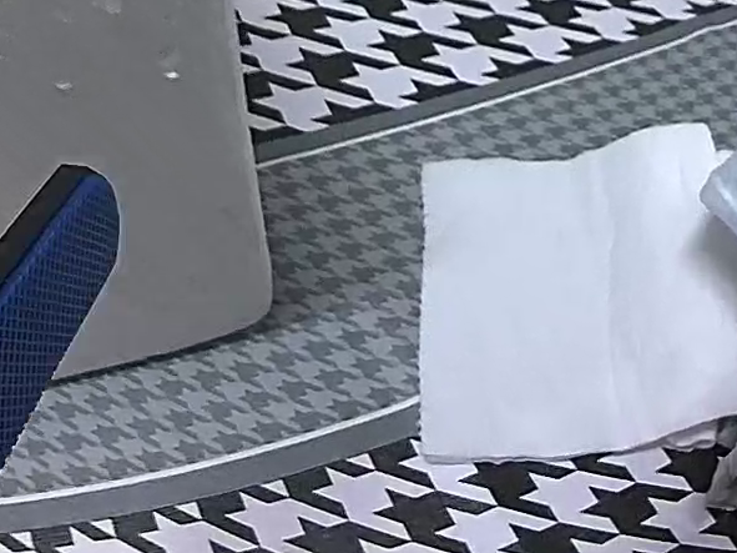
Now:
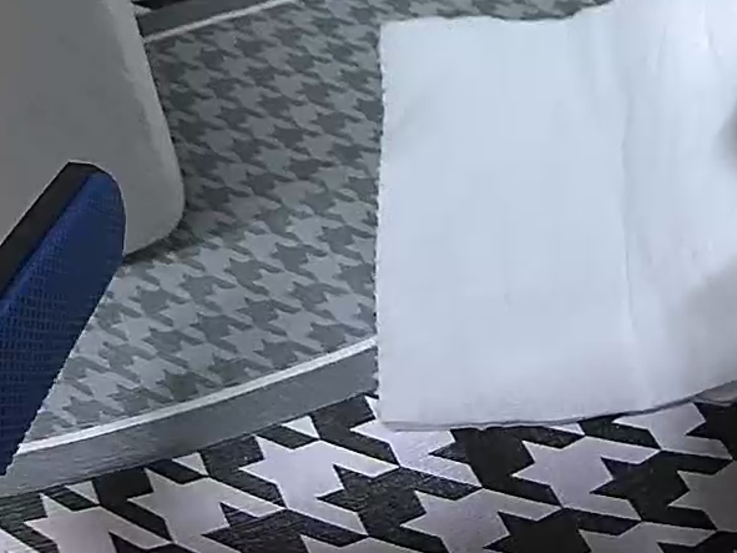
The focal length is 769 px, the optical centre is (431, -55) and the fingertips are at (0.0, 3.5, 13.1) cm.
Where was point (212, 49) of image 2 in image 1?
[287, 181]
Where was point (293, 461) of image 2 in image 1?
[355, 486]
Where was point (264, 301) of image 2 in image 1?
[334, 371]
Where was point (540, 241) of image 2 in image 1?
[545, 327]
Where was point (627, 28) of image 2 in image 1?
[618, 166]
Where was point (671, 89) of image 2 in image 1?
[650, 214]
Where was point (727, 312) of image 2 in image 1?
[686, 378]
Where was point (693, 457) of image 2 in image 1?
[661, 488]
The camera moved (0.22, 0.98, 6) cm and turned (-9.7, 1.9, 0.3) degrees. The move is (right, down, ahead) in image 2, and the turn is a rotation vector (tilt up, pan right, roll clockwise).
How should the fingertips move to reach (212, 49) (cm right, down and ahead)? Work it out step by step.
Same point in image 1: (287, 181)
Lens distortion: small
With the camera's turn undone = (287, 181) rotated by (9.7, -1.9, -0.3) degrees = (267, 46)
Parallax in x = 267 - 212 = 55 px
Pixels from centre = 267 - 431 = -164 px
Depth = (focal length · move right - pixels from centre · move ahead) / parallax = (769 · 0.22 - (-164) · 6) / 55 = (169.18 - (-984)) / 55 = 1153.18 / 55 = 21.0 cm
Right of the camera ≈ -6.2 cm
Down from the camera ≈ 2.9 cm
From the fingertips = (right, down, depth) - fingertips = (-6.2, 2.9, 21.0) - (0.0, 3.5, 13.1) = (-6.2, -0.6, 7.9) cm
Between the fingers? no
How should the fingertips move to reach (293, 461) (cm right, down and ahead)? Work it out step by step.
Same point in image 1: (355, 486)
Lens distortion: too large to triangulate
Depth by eye ≈ 12.7 cm
Right of the camera ≈ -2.8 cm
Down from the camera ≈ 10.3 cm
From the fingertips = (right, down, depth) - fingertips = (-2.8, 10.3, 12.7) - (0.0, 3.5, 13.1) = (-2.8, 6.8, -0.4) cm
Between the fingers? no
